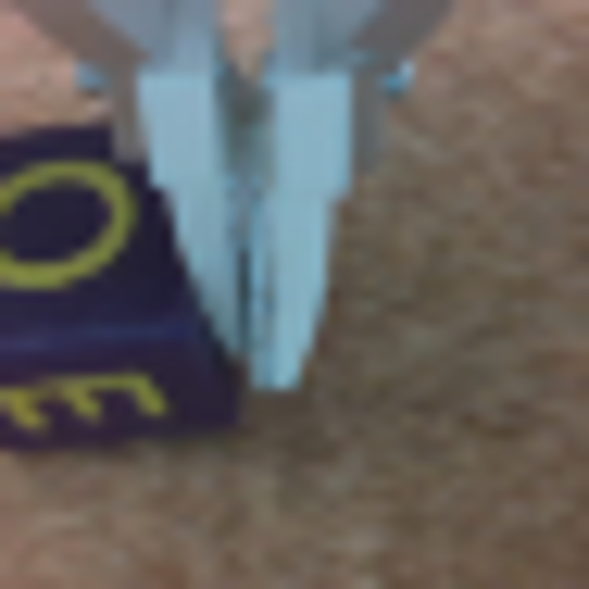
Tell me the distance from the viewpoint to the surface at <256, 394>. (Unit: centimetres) 19.3 cm
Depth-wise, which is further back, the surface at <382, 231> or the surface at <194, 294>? the surface at <194, 294>
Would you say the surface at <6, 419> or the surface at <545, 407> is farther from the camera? the surface at <6, 419>
